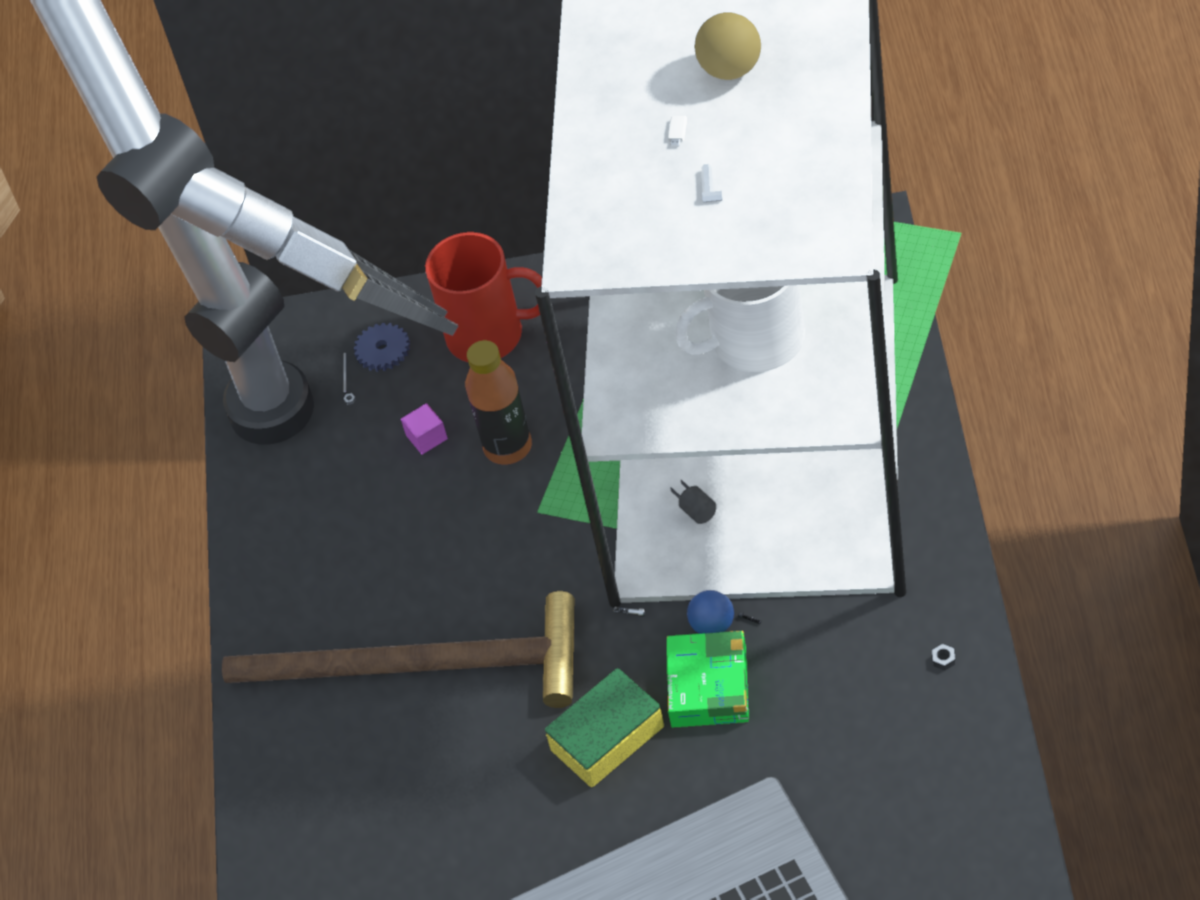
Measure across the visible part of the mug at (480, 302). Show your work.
True size ~ 12.1 cm
Endpoints: (427, 261), (520, 333)
Size in the image = sqrt((520 - 427)**2 + (333 - 261)**2) = 118 px
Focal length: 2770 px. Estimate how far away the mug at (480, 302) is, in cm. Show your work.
Distance = focal length * true size / size in the image = 2770 * 12.1 / 118 = 284.0 cm
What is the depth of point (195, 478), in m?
3.633
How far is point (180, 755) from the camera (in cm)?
338.1
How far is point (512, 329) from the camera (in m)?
2.774
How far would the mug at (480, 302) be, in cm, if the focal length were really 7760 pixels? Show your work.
Distance = focal length * true size / size in the image = 7760 * 12.1 / 118 = 795.7 cm
